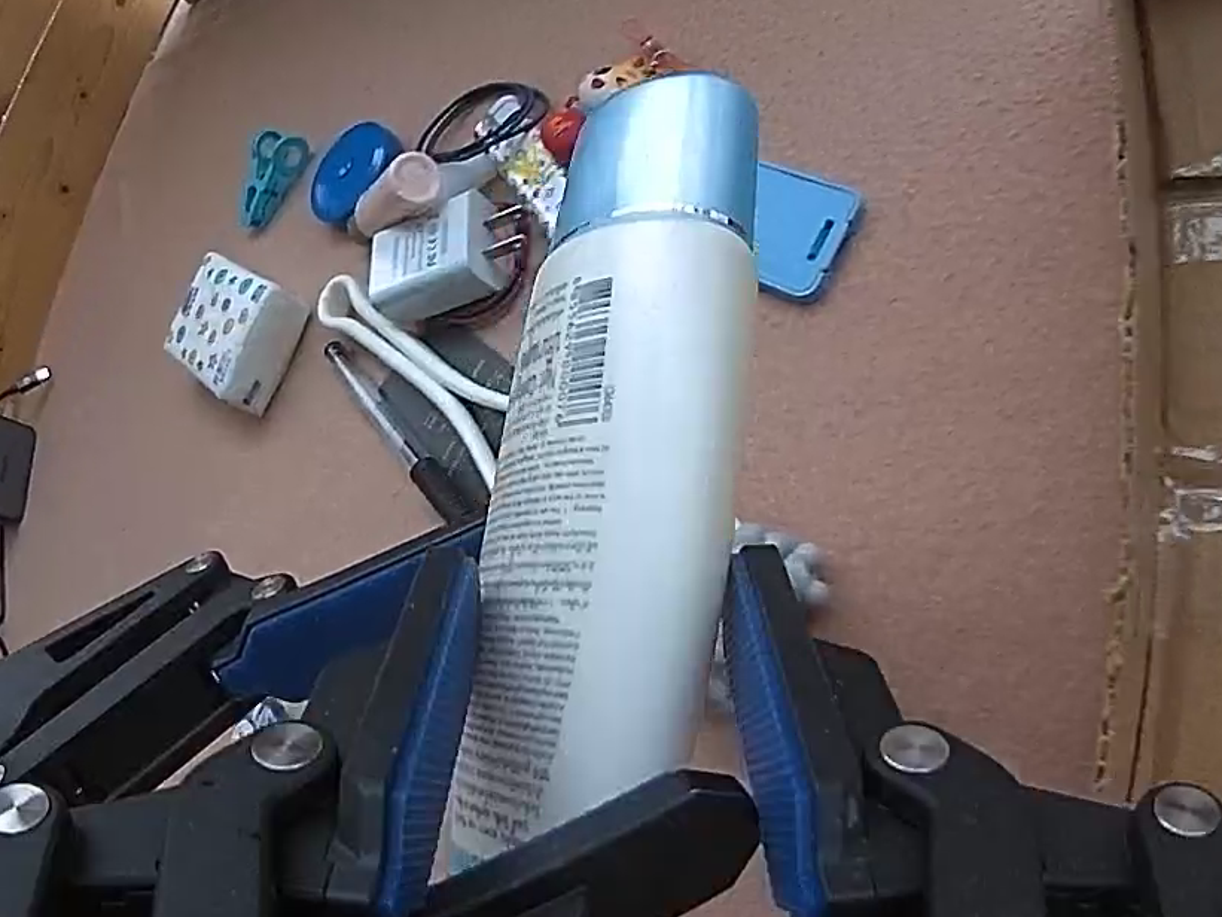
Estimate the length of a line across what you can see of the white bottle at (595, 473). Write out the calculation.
Physical span ≈ 3.2 cm
Edges: (499, 461), (732, 490)
Span in pixels = √((732 - 499)² + (490 - 461)²) = 235 px
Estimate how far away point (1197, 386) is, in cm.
18.4
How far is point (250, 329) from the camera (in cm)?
37.0
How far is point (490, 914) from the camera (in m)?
0.08
